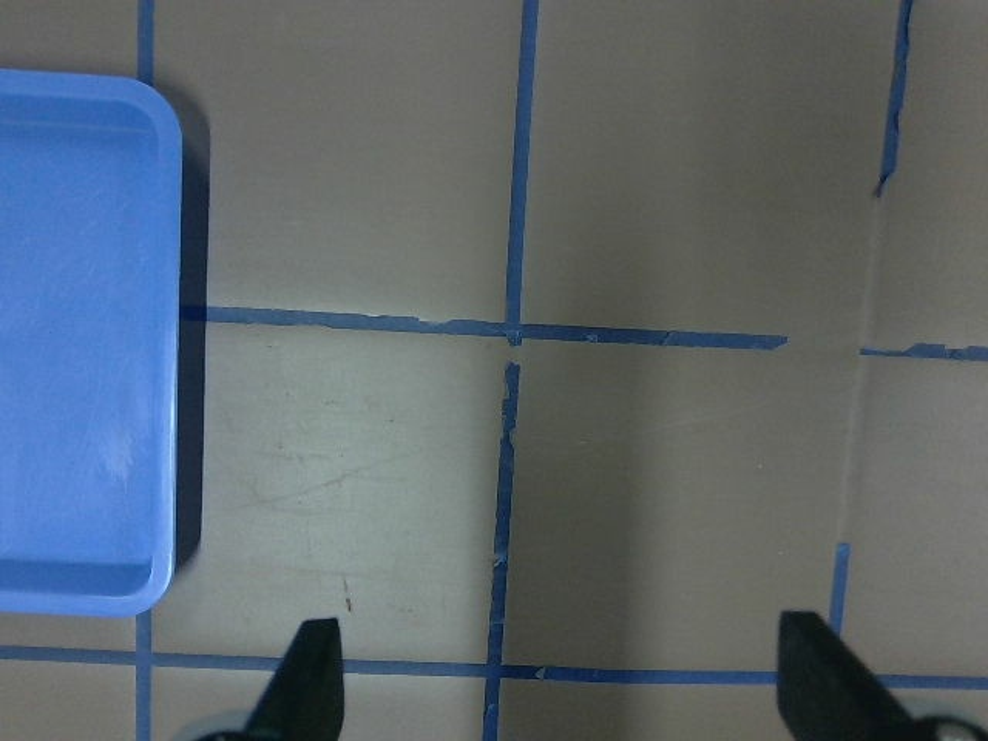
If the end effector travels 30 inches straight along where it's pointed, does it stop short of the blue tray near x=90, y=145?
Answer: no
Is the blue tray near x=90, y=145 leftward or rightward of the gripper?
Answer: left
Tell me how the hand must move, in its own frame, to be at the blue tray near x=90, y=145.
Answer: left by 10.7 inches, up by 6.6 inches and forward by 12.1 inches
